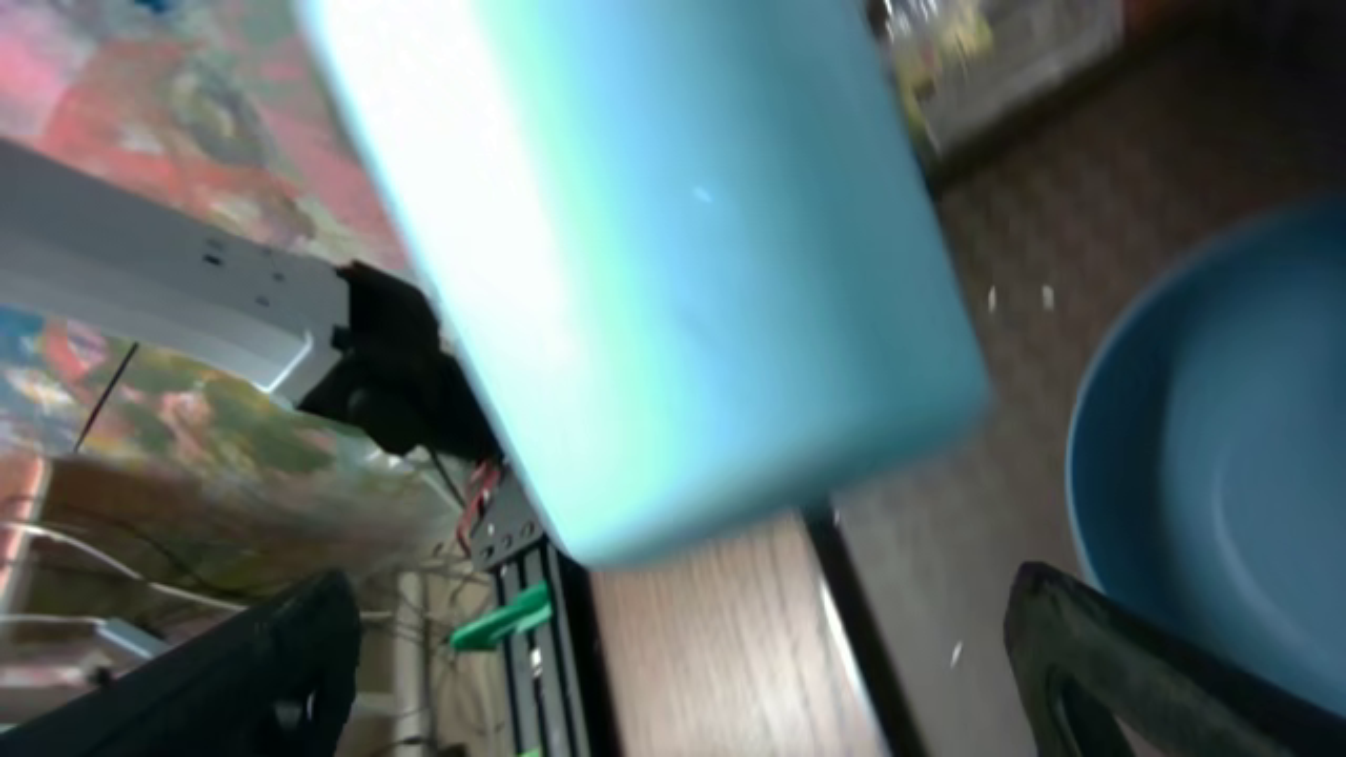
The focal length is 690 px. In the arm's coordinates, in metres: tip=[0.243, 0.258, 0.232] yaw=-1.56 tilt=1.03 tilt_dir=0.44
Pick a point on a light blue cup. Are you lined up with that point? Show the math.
Light blue cup: pixel (646, 171)
Where the gripper would land if lowered straight down: (1010, 684)
Gap right in the picture ~ 0.028 m, ignoring height (the point only appears left of the landing spot because of the viewpoint)
Gap up in the picture ~ 0.036 m
Picture right, in the arm's axes = (cos(yaw), sin(yaw)) = (cos(-1.56), sin(-1.56)) = (0.011, -1.000)
Picture up, in the arm's axes = (-sin(yaw), cos(yaw)) = (1.000, 0.011)
Move = gap right * picture right + gap up * picture up = 0.028 * (0.011, -1.000) + 0.036 * (1.000, 0.011) = (0.036, -0.028) m
New position = tip + move = (0.243, 0.258) + (0.036, -0.028) = (0.279, 0.230) m
Length of the move = sqrt(0.036**2 + (-0.028)**2) = 0.046 m
Lined up (within 0.02 m)? 0.046 >= 0.02, so no
